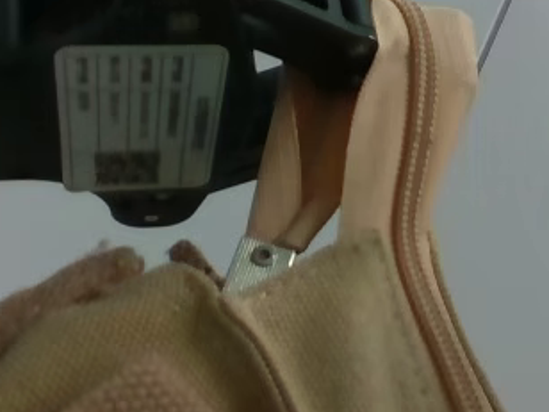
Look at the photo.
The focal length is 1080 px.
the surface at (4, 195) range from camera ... 65.3 centimetres
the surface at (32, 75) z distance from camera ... 20.7 centimetres
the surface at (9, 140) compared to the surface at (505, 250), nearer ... the surface at (9, 140)
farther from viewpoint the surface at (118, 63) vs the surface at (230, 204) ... the surface at (230, 204)
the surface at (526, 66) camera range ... 51.4 centimetres
